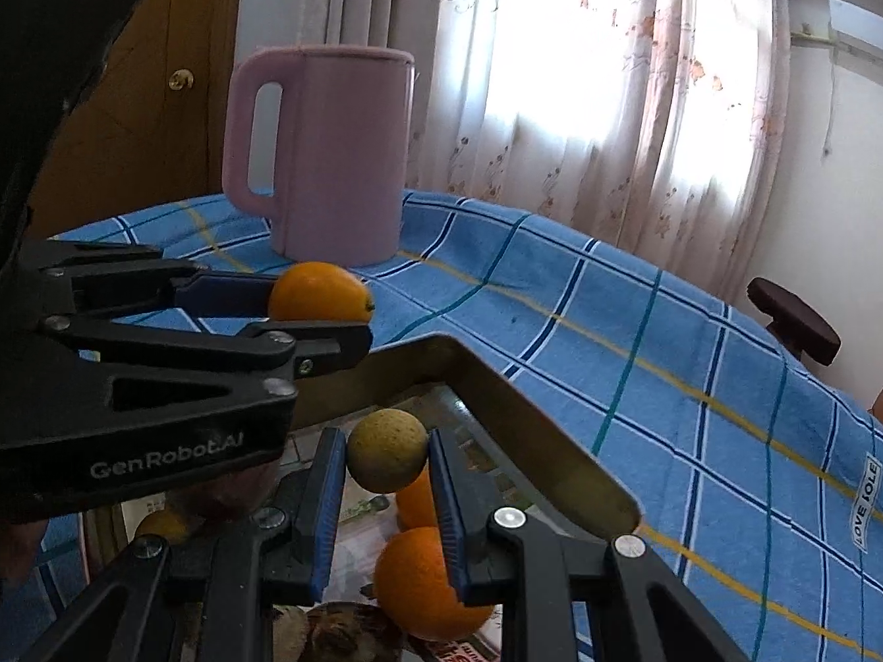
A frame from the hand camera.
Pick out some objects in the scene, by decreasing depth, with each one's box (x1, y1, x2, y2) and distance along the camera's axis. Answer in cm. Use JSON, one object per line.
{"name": "pink plastic pitcher", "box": [223, 45, 414, 266], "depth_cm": 32.8}
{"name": "orange fruit", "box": [395, 465, 438, 530], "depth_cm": 15.6}
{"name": "orange fruit", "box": [268, 262, 375, 322], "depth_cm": 14.7}
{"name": "orange fruit", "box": [134, 509, 190, 545], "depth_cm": 12.8}
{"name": "orange fruit", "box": [373, 527, 492, 641], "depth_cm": 11.4}

